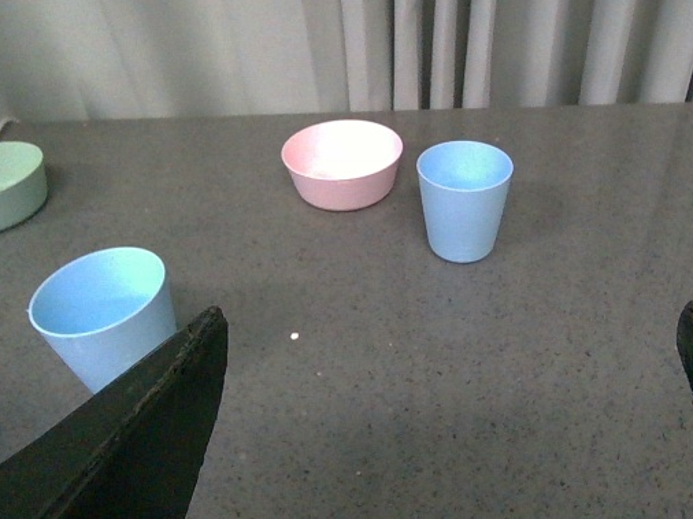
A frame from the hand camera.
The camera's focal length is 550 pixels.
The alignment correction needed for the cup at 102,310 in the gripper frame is 21 cm to the left and 17 cm down.
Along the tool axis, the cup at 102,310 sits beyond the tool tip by 20 cm.
